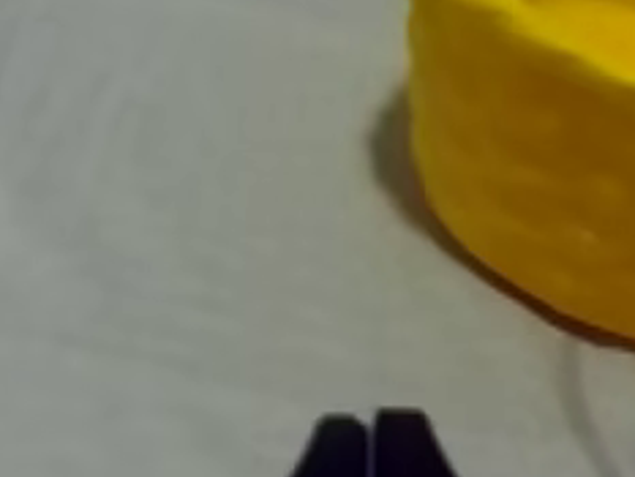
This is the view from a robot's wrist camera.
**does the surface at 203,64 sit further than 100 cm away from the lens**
no

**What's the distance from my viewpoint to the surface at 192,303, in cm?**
31.8

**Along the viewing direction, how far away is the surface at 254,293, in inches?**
12.8

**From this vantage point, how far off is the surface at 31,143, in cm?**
35.1

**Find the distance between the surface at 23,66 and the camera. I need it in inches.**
14.8

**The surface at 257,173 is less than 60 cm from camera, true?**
yes

